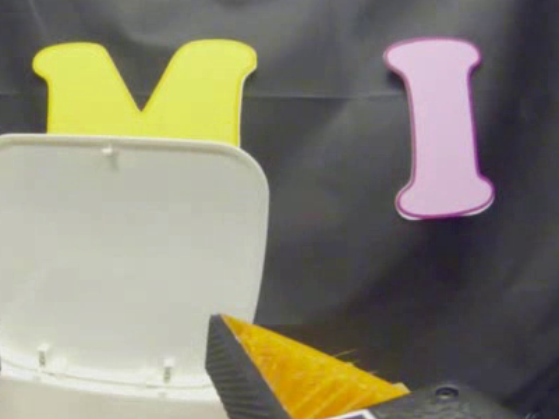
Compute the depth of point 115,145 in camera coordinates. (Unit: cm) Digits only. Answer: 24.9
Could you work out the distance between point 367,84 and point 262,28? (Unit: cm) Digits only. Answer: 18.4
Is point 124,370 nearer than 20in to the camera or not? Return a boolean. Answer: True
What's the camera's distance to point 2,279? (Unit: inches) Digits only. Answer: 10.2
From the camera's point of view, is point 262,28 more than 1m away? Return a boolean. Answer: False
